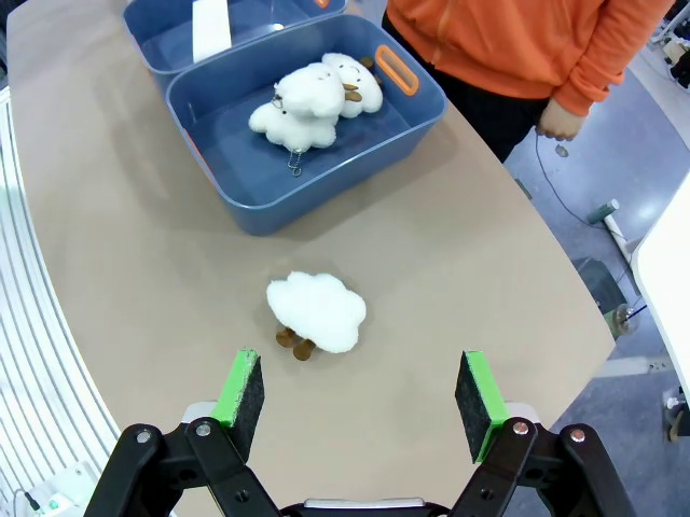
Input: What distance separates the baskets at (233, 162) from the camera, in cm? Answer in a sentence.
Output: The distance from the camera to the baskets at (233, 162) is 45cm.
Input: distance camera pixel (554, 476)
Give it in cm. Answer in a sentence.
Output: Pixel (554, 476) appears at a camera distance of 9cm.
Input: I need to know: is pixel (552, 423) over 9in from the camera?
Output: Yep.
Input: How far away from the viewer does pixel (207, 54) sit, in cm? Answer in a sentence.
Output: The distance between the lens and pixel (207, 54) is 40cm.
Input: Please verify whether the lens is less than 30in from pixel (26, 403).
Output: Yep.
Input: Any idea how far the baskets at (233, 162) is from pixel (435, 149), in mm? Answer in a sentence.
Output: The direct distance between the baskets at (233, 162) and pixel (435, 149) works out to 267mm.
